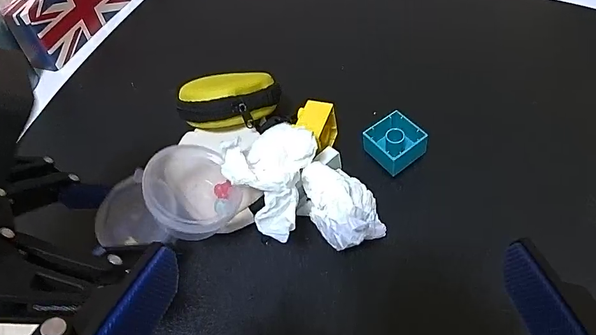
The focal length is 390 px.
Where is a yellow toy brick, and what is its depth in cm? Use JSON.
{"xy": [319, 121], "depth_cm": 26.3}
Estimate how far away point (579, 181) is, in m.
0.243
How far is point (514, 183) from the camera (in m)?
0.251
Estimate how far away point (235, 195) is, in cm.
24.0
